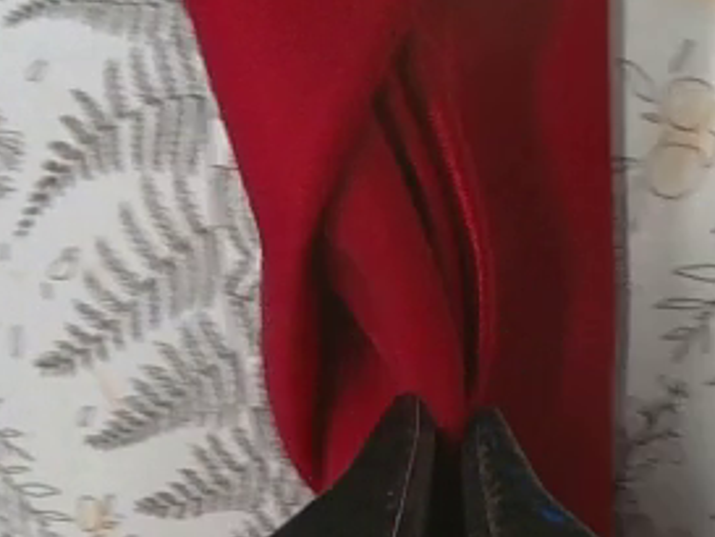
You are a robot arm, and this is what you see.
Judging by depth only, is point [176, 187] nearer to the viewer than point [475, 388]? Return a boolean.
Answer: false
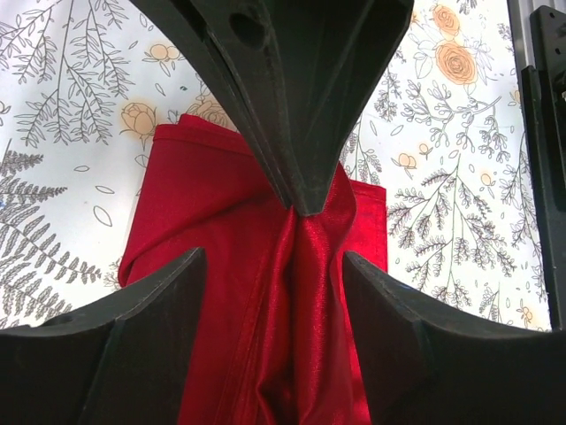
Judging by depth only, is point [339, 20] nearer to the viewer than point [191, 382]? Return a boolean.
Answer: true
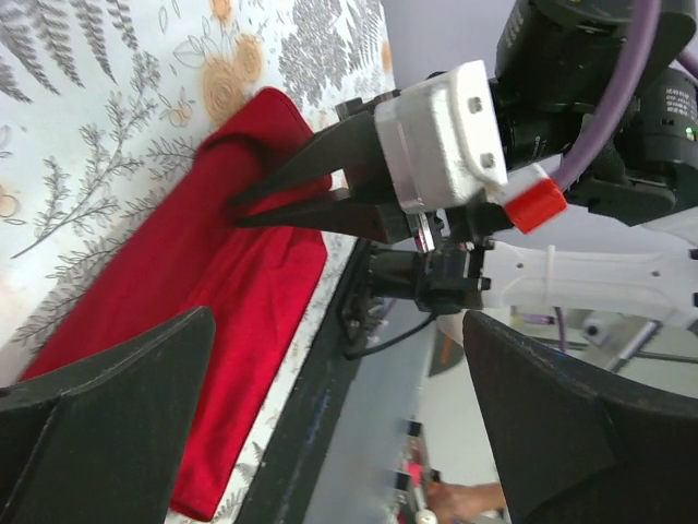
Judging by depth only, is point [516, 274] nearer to the viewer than point [208, 165]? Return a boolean.
Answer: false
